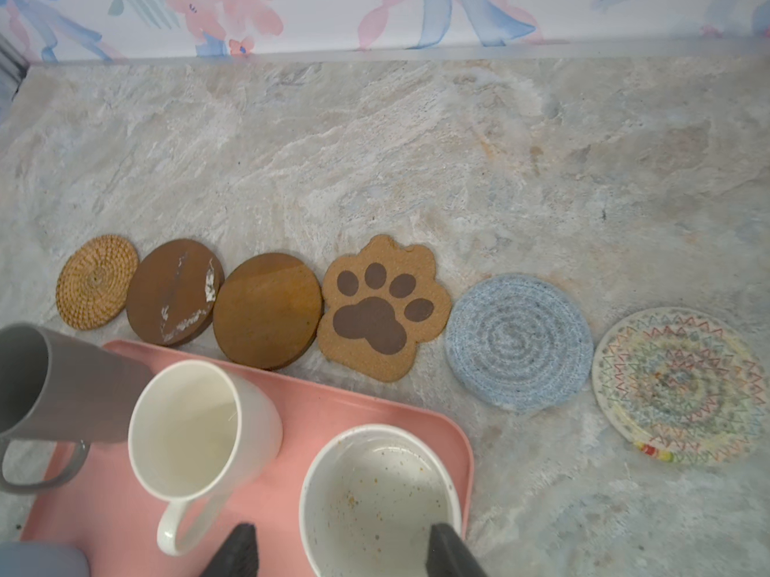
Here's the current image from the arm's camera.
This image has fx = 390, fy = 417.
1. Which is closer to the manipulator's fingertips, the paw coaster at x=388, y=300 or the speckled white mug at x=377, y=488?
speckled white mug
2. I'm aiming for the grey-blue coaster at x=519, y=346: left or right from here?
right
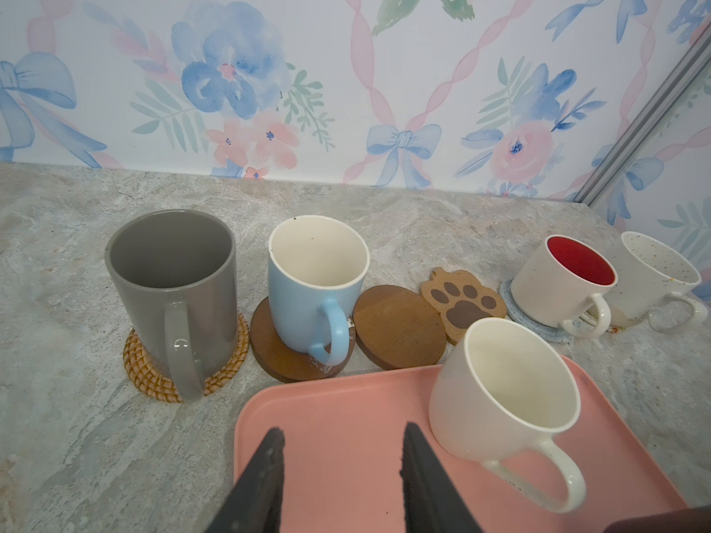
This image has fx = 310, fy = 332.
3. Which is closer to the manipulator's fingertips, the paw-shaped coaster at x=461, y=299 or the tan woven rattan coaster at x=146, y=378?
tan woven rattan coaster
4. I'm aiming for the brown wooden round coaster at x=397, y=323: left or right from here?
right
